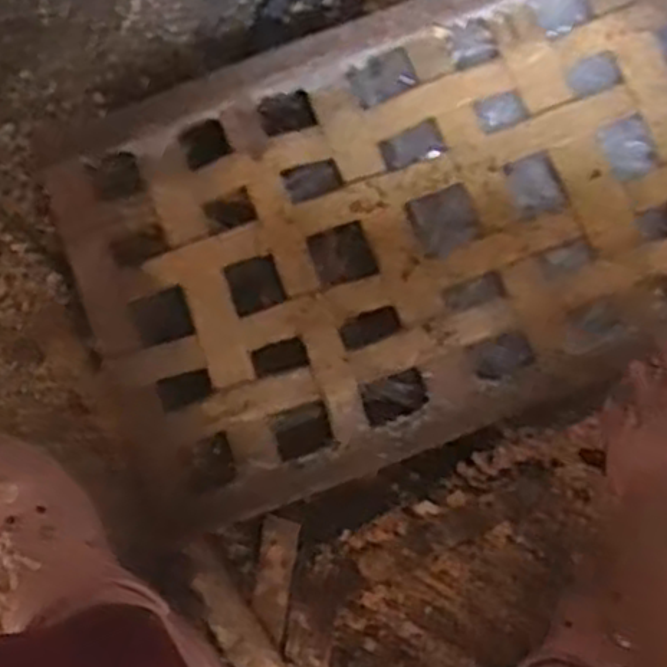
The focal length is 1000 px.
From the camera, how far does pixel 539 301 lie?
73.8 cm

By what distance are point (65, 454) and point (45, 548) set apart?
0.121 meters

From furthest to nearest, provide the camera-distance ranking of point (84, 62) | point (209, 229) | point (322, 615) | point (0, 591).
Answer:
point (84, 62) > point (209, 229) > point (322, 615) > point (0, 591)

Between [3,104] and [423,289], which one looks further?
[3,104]

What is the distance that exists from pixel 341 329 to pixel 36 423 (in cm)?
24.3

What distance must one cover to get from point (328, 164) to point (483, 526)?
0.298 m

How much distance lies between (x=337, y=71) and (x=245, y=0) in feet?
0.424

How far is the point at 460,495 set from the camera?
2.369 feet

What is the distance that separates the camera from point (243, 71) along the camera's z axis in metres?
0.799

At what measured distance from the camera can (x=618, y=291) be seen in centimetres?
72.4

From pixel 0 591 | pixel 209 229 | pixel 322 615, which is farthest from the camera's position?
pixel 209 229

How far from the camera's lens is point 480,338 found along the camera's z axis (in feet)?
2.401

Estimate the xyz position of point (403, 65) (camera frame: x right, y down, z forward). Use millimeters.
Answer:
(55, -209, 793)

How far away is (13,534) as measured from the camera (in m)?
0.647

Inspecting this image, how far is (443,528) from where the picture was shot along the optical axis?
719 mm

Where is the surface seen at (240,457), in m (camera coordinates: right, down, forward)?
(-0.067, 0.090, 0.718)

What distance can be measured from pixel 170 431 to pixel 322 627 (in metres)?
0.180

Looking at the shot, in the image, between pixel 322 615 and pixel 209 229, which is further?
pixel 209 229

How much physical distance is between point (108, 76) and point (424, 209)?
0.307 metres

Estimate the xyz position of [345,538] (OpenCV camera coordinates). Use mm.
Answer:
(9, 149, 717)

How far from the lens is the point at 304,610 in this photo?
2.316 feet

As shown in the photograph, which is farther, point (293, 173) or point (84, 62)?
point (84, 62)

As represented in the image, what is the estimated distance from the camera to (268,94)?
2.578 feet
